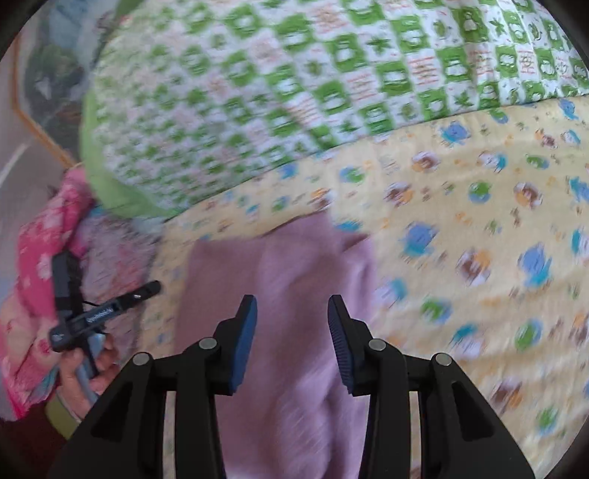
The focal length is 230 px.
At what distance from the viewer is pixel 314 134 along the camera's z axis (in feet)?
0.975

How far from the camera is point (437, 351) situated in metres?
0.148

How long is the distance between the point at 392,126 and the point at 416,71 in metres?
0.088

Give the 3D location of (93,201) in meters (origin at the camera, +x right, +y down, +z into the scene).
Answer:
(-0.669, -0.133, 0.538)

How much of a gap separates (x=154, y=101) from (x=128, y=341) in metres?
0.569

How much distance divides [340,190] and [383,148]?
0.258 feet

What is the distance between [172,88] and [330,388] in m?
0.404

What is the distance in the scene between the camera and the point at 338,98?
0.794 feet

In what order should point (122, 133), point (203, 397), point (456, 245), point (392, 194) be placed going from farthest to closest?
point (122, 133) > point (392, 194) > point (456, 245) > point (203, 397)

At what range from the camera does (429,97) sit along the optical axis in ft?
0.666

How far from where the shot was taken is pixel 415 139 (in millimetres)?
230

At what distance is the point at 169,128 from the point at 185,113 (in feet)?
0.160

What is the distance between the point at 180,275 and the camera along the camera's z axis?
17.21 inches

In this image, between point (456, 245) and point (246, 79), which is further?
point (246, 79)

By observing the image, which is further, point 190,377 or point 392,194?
point 392,194

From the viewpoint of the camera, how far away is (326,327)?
173 mm

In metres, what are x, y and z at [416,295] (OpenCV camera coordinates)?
(0.110, 0.049, 0.181)

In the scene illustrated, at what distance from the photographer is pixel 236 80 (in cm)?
23.7

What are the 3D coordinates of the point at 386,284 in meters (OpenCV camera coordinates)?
(0.088, 0.042, 0.203)

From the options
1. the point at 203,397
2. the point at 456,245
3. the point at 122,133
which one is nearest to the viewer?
the point at 203,397

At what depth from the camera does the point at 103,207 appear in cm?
53.9

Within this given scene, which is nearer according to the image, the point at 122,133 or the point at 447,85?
the point at 447,85

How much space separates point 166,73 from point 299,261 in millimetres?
317
